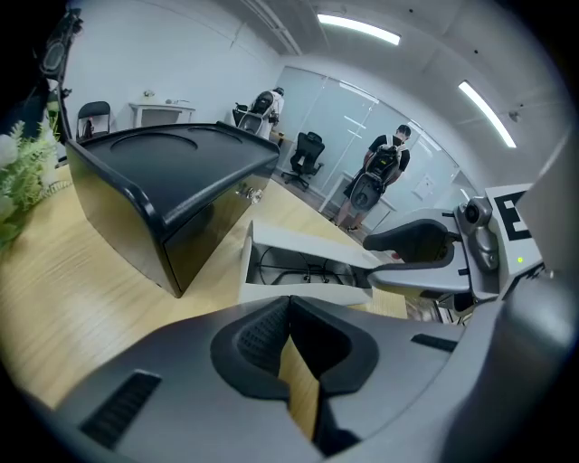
Camera distance of the spot at column 286, row 145? Use millimetres. Just the number.
2812
At what distance from the camera does the spot at column 196, row 308 appear? Use millimetres. Just the number.
84
camera to the spot at column 211, row 158 distance pls
Use millimetres. Just the number.
105
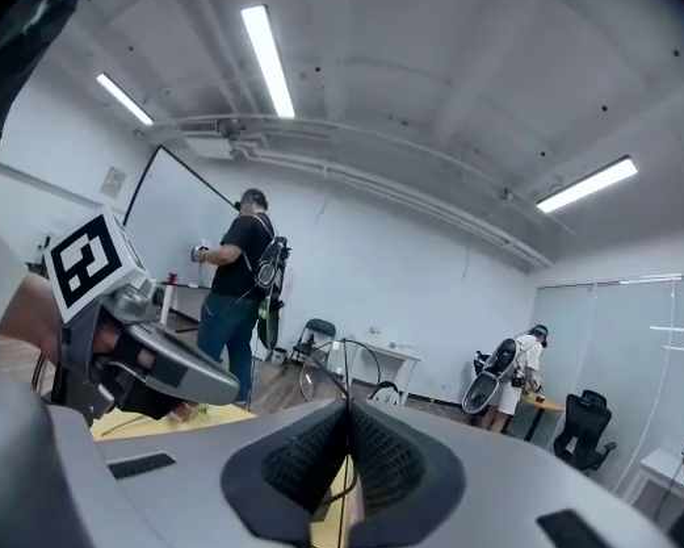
Camera distance of the spot at column 356, row 226? Use millimetres. Just the number.
3059
At what distance from the camera does the spot at column 519, row 389 appear? Use millimetres. Just the number.
1291
camera to the spot at column 353, row 312 distance pls
Use millimetres. Just the number.
2858
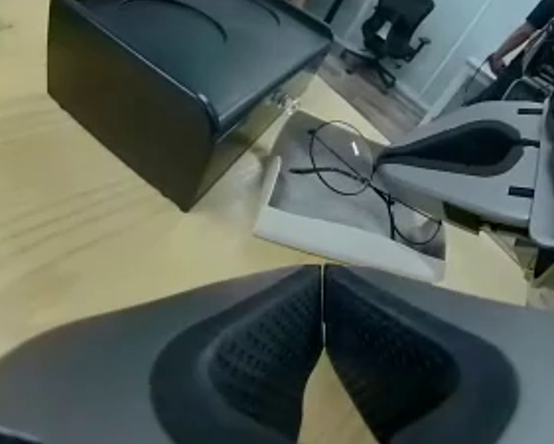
Camera distance of the tray located at column 314, row 225? Use millimetres. Just the number.
210
At what distance from the camera does the spot at column 369, row 79 appear? Use millimetres. Just the number.
2617
camera to the spot at column 424, row 14 distance pls
Use millimetres. Just the number.
1834
